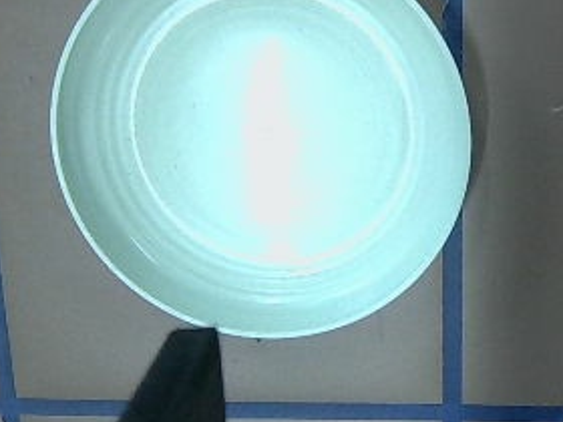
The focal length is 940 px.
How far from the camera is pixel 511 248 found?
46.0 centimetres

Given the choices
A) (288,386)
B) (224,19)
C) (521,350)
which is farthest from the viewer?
(288,386)

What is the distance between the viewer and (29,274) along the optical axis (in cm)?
51.6

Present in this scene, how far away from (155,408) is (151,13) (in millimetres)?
345

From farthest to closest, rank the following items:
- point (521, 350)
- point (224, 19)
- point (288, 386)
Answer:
point (288, 386) → point (521, 350) → point (224, 19)

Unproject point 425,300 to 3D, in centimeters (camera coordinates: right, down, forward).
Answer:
(7.3, 4.6, 47.8)

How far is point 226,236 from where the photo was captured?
48.0 centimetres

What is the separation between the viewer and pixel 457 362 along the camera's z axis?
1.595ft

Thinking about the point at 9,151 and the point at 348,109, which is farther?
the point at 9,151

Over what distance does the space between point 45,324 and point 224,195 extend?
125 mm

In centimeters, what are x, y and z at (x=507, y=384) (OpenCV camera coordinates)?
(11.6, 9.0, 48.4)

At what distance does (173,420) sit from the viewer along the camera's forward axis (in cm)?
12.5

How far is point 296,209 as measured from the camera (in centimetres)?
46.9

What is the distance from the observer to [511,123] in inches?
17.34

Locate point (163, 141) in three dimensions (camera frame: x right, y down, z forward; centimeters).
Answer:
(-5.6, -3.4, 47.1)

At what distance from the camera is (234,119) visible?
461 millimetres

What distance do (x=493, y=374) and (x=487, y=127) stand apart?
131 millimetres

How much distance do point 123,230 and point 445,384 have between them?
18.0 cm

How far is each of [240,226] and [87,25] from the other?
0.120 m

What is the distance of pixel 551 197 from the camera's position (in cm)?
44.8

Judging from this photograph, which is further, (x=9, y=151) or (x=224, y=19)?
(x=9, y=151)

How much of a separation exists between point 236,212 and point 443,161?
0.107 m

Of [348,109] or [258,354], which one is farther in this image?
[258,354]
